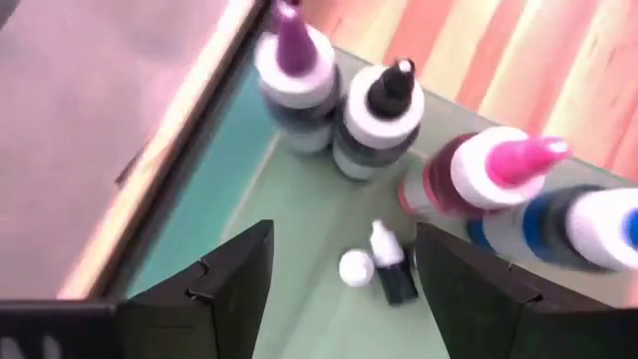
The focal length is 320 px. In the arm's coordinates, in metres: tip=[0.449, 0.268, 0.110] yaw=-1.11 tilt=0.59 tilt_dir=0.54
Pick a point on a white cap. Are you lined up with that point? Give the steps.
White cap: pixel (355, 263)
Where the gripper would land: (346, 248)
Gap right in the picture ≈ 0.003 m
Gap up in the picture ≈ -0.009 m
Picture right, in the arm's axes = (cos(yaw), sin(yaw)) = (cos(-1.11), sin(-1.11)) = (0.445, -0.896)
Picture up, in the arm's axes = (-sin(yaw), cos(yaw)) = (0.896, 0.445)
Move = gap right · picture right + gap up · picture up = 0.003 · (0.445, -0.896) + (-0.009) · (0.896, 0.445) = (-0.007, -0.007) m
New position = tip + move = (0.449, 0.268) + (-0.007, -0.007) = (0.442, 0.261) m
Distance to move = √((-0.007)² + (-0.007)²) = 0.010 m
Lined up (within 0.02 m)? 0.010 < 0.02, so yes
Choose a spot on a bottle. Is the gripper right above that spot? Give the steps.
Bottle: pixel (377, 129)
Where the gripper would land: (346, 248)
Gap right in the picture ≈ 0.010 m
Gap up in the picture ≈ 0.038 m
Picture right, in the arm's axes = (cos(yaw), sin(yaw)) = (cos(-1.11), sin(-1.11)) = (0.445, -0.896)
Picture up, in the arm's axes = (-sin(yaw), cos(yaw)) = (0.896, 0.445)
Move = gap right · picture right + gap up · picture up = 0.010 · (0.445, -0.896) + 0.038 · (0.896, 0.445) = (0.038, 0.008) m
New position = tip + move = (0.449, 0.268) + (0.038, 0.008) = (0.487, 0.276) m
Distance to move = √(0.038² + 0.008²) = 0.039 m
Lined up (within 0.02 m)? 0.039 ≥ 0.02, so no
